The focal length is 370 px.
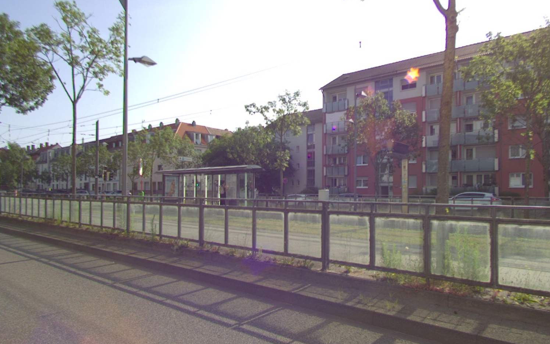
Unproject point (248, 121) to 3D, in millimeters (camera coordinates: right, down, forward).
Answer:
(-2755, -5140, 38996)

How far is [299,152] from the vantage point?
185ft

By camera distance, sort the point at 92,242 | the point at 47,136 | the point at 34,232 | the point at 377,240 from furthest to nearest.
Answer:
the point at 47,136
the point at 34,232
the point at 377,240
the point at 92,242

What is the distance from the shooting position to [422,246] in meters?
9.28

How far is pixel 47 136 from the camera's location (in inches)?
1351

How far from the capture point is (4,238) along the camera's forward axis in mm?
11381

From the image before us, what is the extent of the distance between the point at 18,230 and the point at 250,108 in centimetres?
1260

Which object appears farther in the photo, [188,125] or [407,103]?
[188,125]

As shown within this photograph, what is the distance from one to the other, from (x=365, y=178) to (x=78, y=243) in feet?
123

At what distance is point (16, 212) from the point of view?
47.1 feet

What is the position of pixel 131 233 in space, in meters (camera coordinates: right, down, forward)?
(-3.41, 1.42, 8.69)

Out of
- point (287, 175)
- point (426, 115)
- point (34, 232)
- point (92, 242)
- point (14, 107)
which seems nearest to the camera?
point (92, 242)

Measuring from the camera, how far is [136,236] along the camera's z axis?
8.46 m

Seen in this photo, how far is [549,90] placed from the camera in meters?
22.3

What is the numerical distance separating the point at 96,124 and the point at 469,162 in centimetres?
3749

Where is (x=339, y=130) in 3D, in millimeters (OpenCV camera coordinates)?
(8024, -4954, 45514)

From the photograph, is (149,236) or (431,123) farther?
(431,123)

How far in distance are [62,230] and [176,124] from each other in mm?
61883

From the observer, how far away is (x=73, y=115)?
12.8 meters

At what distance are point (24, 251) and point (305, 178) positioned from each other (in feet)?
156

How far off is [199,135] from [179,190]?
138 ft

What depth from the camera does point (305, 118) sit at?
69.3ft

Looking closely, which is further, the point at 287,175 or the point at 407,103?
the point at 287,175
